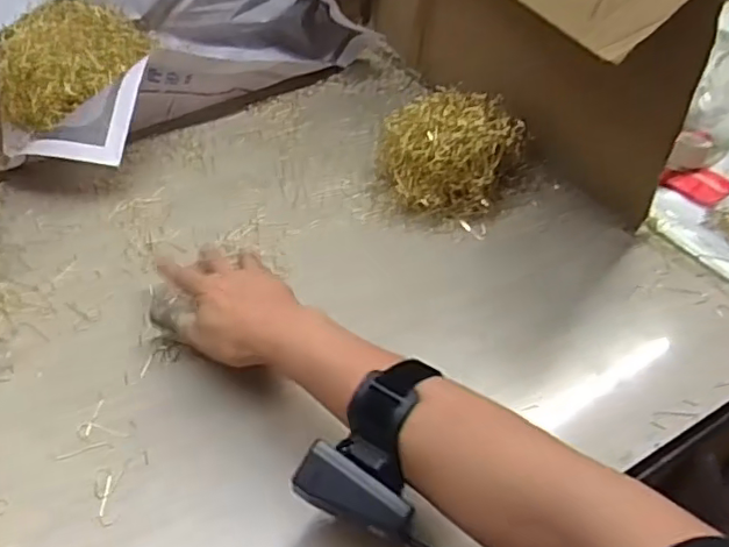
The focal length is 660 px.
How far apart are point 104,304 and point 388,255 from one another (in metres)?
0.262

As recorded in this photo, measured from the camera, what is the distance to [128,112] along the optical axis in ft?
2.081

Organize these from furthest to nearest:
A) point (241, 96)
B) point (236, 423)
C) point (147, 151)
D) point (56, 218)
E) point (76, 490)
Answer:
point (241, 96)
point (147, 151)
point (56, 218)
point (236, 423)
point (76, 490)

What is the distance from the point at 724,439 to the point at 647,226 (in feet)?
2.544

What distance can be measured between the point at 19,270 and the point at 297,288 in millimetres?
255

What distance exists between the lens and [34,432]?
0.462 metres

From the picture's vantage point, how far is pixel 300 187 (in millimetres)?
697

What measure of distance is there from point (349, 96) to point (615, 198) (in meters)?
0.349

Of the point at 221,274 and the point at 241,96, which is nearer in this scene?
the point at 221,274

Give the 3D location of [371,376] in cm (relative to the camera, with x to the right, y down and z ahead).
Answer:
(0.3, 6.2, 39.8)

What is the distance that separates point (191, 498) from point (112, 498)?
5.4 cm

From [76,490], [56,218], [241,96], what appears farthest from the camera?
[241,96]

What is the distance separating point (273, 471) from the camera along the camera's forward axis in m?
0.445

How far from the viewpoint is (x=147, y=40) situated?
82.4 cm

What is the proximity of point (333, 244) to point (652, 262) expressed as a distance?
0.312 meters

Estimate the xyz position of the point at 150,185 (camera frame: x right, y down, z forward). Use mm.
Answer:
(-226, -93, 674)

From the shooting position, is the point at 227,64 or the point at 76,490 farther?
the point at 227,64

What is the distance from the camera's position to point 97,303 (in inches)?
21.87

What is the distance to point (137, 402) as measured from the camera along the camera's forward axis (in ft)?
1.593

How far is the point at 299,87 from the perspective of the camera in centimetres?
84.6

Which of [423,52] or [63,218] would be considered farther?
[423,52]

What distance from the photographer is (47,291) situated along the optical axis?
0.559 metres

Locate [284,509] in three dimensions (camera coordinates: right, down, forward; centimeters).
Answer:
(-5.2, 15.2, 42.5)
